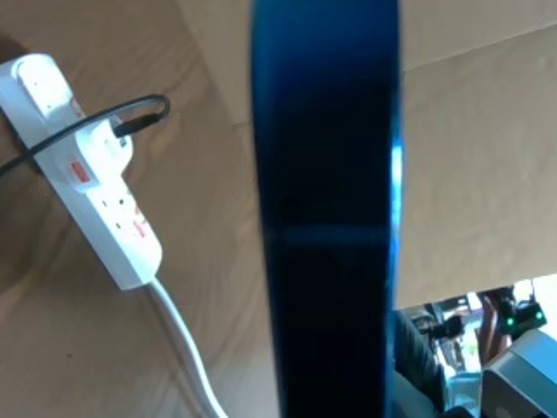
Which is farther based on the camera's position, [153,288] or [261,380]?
[261,380]

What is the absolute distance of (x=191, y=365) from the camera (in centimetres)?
59.6

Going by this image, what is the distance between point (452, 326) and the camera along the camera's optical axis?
8.536 feet

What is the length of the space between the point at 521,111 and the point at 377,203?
33.56 inches

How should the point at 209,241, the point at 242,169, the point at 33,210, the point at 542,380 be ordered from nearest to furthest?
the point at 542,380 < the point at 33,210 < the point at 209,241 < the point at 242,169

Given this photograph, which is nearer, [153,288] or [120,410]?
[120,410]

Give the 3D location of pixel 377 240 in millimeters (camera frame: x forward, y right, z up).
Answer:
(49, 9, -3)

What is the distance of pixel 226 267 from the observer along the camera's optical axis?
0.746m

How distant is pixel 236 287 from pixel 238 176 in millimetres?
197

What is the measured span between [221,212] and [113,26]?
0.262 metres

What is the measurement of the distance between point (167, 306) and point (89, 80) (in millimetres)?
233

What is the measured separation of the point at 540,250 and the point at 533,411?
838 mm

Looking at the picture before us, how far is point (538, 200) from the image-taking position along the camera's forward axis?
868 millimetres

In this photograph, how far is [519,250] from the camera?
3.018 feet

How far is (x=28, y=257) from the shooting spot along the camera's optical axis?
0.435m

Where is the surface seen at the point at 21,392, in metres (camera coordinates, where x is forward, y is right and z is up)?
(0.391, -0.169, -0.123)

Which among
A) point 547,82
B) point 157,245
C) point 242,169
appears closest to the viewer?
point 157,245

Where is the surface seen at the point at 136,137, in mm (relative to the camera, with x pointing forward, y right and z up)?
(627, -149, 75)

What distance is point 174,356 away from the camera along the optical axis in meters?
0.573

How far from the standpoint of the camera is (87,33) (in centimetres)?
60.2

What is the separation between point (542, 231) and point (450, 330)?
6.018 feet

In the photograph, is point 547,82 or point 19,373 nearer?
point 19,373

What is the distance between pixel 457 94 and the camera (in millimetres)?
820
